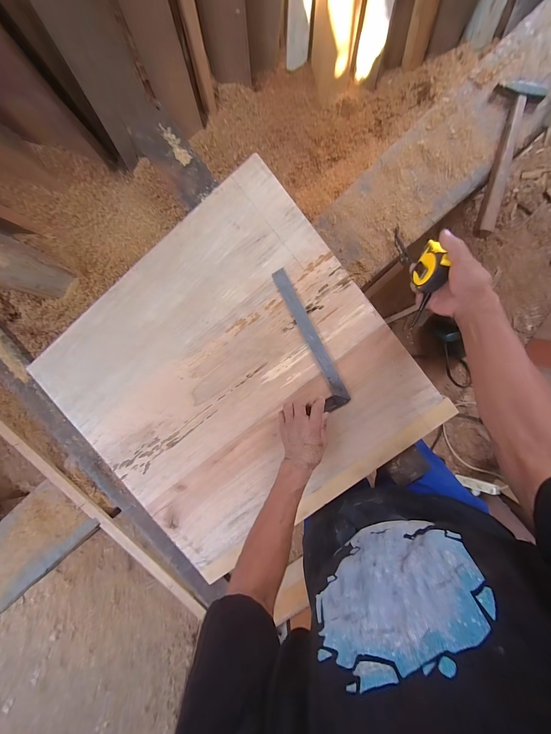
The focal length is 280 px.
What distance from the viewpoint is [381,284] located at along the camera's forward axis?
3.823 ft

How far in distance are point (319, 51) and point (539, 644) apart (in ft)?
4.05

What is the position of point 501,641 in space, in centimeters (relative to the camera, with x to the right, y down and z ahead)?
(16.3, 19.8, 19.9)

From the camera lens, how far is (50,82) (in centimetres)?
61.8

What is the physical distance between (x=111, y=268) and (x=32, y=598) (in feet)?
5.93

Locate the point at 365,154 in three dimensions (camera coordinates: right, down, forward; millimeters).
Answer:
(316, -751, 975)

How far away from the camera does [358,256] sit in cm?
58.9

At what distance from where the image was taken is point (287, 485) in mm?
486

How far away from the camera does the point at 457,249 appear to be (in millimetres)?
417

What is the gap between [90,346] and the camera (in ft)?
1.97

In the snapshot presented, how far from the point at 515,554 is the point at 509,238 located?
4.203 ft

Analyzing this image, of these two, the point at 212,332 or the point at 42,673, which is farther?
the point at 42,673

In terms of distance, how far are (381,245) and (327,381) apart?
0.31 metres

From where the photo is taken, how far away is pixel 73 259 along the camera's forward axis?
0.82 metres

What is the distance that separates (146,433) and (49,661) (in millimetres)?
1906

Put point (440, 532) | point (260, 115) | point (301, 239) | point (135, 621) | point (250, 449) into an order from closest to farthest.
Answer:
point (440, 532) < point (301, 239) < point (250, 449) < point (260, 115) < point (135, 621)

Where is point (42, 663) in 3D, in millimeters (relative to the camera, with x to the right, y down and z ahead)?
(-1246, 1589, 1479)

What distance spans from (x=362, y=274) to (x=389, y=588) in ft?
1.74

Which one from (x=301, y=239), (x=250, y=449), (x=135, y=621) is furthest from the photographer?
(x=135, y=621)

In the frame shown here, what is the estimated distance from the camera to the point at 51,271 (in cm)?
78.2

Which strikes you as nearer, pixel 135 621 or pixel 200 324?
pixel 200 324

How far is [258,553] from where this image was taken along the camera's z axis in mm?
429
